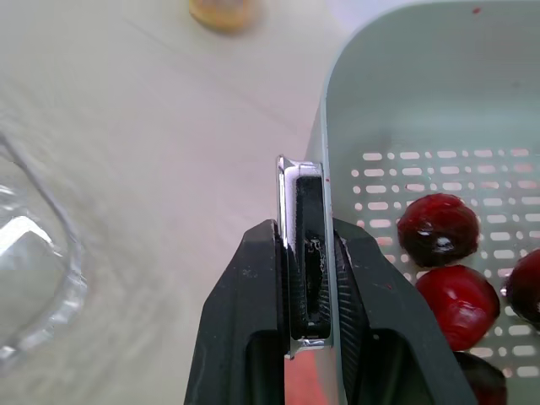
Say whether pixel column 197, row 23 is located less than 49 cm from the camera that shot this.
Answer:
Yes
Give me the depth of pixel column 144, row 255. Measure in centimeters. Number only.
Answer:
23.4
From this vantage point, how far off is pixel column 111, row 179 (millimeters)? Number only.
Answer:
249
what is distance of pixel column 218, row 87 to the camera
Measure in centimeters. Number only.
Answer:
31.1
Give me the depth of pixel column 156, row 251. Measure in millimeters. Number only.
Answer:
237
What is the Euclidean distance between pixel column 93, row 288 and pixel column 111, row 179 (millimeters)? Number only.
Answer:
81
